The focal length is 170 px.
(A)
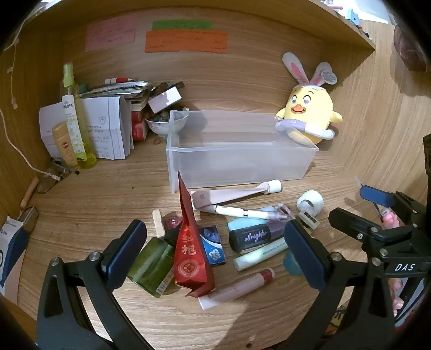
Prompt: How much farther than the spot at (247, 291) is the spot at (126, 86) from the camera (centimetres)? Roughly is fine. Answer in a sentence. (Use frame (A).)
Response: The spot at (126, 86) is more remote from the camera than the spot at (247, 291) by 13 centimeters.

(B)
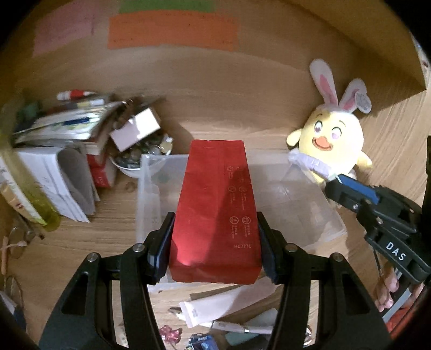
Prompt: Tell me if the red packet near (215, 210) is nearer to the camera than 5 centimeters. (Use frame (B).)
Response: no

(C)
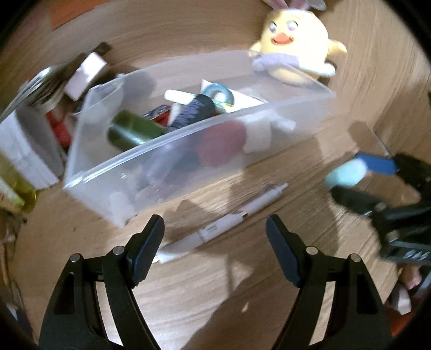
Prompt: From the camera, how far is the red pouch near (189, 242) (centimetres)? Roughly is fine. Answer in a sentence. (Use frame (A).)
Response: The estimated depth of the red pouch near (189, 242) from the camera is 13 centimeters.

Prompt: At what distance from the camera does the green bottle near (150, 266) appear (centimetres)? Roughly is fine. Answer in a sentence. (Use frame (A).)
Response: The distance from the camera to the green bottle near (150, 266) is 12 centimeters.

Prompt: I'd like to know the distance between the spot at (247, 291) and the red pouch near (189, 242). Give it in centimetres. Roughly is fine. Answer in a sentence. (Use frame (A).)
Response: As the crow flies, the spot at (247, 291) to the red pouch near (189, 242) is 8 centimeters.

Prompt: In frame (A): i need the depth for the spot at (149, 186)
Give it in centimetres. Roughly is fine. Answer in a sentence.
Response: The distance from the camera to the spot at (149, 186) is 26 centimeters.

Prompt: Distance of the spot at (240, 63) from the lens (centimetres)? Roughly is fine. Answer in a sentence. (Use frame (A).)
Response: The camera is separated from the spot at (240, 63) by 37 centimeters.

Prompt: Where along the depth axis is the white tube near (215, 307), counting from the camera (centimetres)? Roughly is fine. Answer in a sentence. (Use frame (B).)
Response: Along the camera's viewing axis, the white tube near (215, 307) is 14 centimeters out.

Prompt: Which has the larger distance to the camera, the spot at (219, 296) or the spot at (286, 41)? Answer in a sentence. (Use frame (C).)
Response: Between the spot at (219, 296) and the spot at (286, 41), the greater distance from the camera belongs to the spot at (286, 41).

